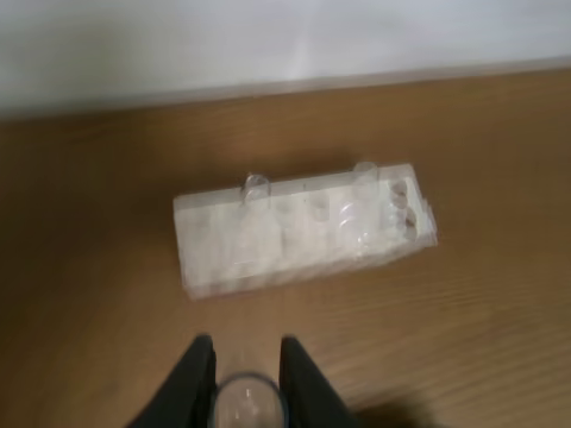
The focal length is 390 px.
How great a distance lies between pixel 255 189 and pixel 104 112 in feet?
0.64

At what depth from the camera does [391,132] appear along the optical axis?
16.37 inches

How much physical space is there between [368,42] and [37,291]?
38.1 cm

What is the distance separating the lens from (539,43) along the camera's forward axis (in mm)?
454

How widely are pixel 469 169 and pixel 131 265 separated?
34.9 centimetres

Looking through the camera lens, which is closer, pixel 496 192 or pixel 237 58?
pixel 237 58

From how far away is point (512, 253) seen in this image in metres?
0.40

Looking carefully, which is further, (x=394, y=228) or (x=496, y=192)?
(x=496, y=192)

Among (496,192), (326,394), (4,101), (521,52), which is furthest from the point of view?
(521,52)

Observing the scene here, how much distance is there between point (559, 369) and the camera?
1.218ft

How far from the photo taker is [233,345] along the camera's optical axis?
1.065ft

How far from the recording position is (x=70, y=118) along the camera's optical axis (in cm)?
35.2

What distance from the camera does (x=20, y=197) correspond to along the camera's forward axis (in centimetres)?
32.2

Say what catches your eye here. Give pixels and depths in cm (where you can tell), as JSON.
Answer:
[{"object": "clear test tube", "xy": [248, 400]}, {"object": "test tube rack", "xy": [301, 226], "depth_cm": 27.7}]

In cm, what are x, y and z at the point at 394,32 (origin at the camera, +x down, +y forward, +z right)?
(-17.5, 38.4, 10.4)

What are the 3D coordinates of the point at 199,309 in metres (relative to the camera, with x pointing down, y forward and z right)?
(0.083, 0.328, -0.075)

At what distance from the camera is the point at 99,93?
359 mm

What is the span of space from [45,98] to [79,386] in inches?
10.43
